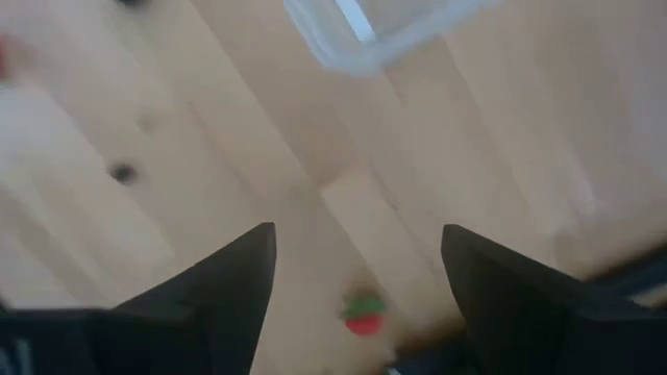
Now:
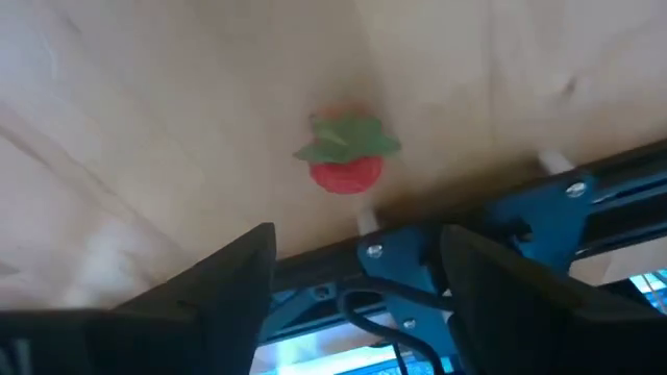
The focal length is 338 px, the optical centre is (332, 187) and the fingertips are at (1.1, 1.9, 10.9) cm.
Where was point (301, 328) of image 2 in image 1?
out of view
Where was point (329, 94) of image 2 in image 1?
[349, 284]
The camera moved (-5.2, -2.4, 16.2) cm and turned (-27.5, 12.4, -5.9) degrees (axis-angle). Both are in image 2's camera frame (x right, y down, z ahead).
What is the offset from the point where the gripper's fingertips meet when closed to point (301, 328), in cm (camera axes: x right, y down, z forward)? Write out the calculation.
In image 1: out of view, so can't triangulate
Depth ≈ 22.7 cm
Right of the camera = (x − centre x) × depth ÷ focal length = (301 − 332) × 22.7 ÷ 338 = -2.1 cm
Down from the camera = (y − centre y) × depth ÷ focal length = (328 − 187) × 22.7 ÷ 338 = 9.5 cm
From the fingertips = (right, down, depth) − fingertips = (-2.1, 9.5, 22.7) − (1.1, 1.9, 10.9) = (-3.2, 7.6, 11.8) cm
Is that point where the fingertips would close? no
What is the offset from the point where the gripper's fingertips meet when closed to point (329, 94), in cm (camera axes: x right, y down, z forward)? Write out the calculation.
In image 1: (349, 284)
Lens distortion: small
With the camera's turn undone = (349, 284) rotated by (27.5, -12.4, 5.9) degrees = (273, 115)
Disparity in x = 273 − 329 = -56 px
Pixels from centre = 273 − 332 = -59 px
Depth = (focal length × move right − pixels from centre × move ahead) ÷ disparity = (338 × (-5.2) − (-59) × 16.2) ÷ (-56) = (-1757.6 − (-955.8)) ÷ (-56) = -801.8 ÷ (-56) = 14.3 cm
Right of the camera = (x − centre x) × depth ÷ focal length = (329 − 332) × 14.3 ÷ 338 = -0.1 cm
Down from the camera = (y − centre y) × depth ÷ focal length = (94 − 187) × 14.3 ÷ 338 = -3.9 cm
From the fingertips = (right, down, depth) − fingertips = (-0.1, -3.9, 14.3) − (1.1, 1.9, 10.9) = (-1.2, -5.8, 3.4) cm
Is that point where the fingertips would close? no
